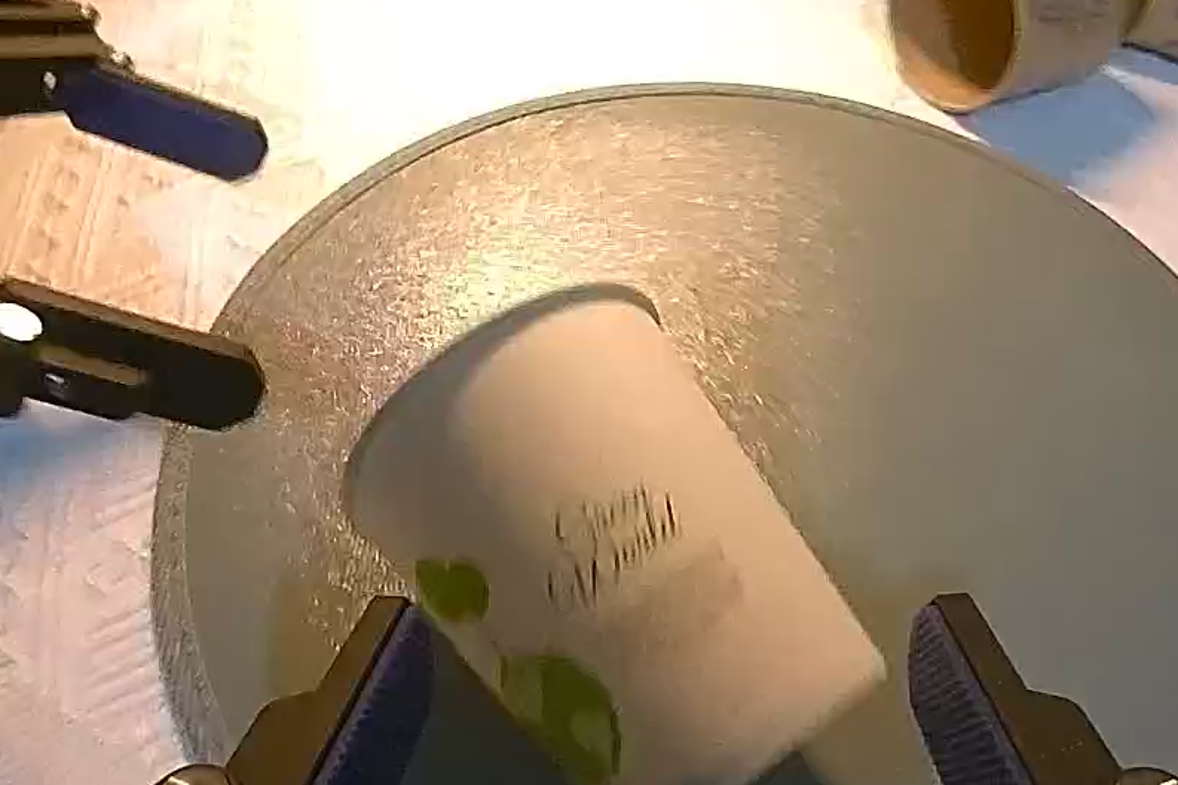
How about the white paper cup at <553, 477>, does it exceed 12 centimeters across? Nope
